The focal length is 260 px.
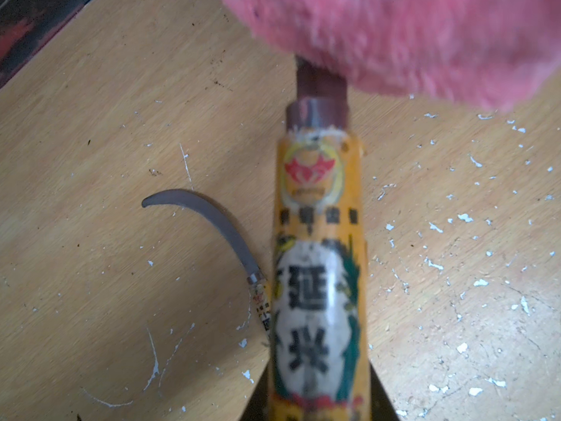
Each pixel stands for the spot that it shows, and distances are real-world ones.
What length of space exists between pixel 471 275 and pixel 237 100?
270mm

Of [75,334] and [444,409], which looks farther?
[75,334]

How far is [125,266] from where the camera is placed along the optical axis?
0.991ft

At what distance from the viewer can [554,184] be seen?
0.175 m

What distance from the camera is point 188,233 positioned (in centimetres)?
28.1

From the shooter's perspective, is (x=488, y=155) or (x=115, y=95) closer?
(x=488, y=155)

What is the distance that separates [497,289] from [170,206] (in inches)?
12.27

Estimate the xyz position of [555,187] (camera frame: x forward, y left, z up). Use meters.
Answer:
(0.174, -0.216, 0.017)

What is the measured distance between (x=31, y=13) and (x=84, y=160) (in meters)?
0.233

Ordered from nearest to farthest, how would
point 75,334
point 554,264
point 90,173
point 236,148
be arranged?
point 554,264 < point 236,148 < point 75,334 < point 90,173

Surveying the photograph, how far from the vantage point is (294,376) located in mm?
52

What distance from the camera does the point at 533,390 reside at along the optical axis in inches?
6.46

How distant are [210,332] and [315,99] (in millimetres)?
253

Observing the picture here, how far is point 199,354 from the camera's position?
259mm

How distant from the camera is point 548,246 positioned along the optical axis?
0.171 m

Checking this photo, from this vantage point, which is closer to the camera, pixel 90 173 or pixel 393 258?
pixel 393 258

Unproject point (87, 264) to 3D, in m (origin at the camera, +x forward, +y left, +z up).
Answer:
(0.320, 0.212, -0.057)

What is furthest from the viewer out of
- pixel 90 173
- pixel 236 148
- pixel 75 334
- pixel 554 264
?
pixel 90 173

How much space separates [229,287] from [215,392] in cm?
9.0

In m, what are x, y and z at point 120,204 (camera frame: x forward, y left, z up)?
(0.316, 0.177, 0.006)

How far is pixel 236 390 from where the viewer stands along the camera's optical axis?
24.1cm

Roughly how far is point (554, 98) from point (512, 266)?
134 millimetres

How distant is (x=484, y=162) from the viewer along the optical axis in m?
0.194
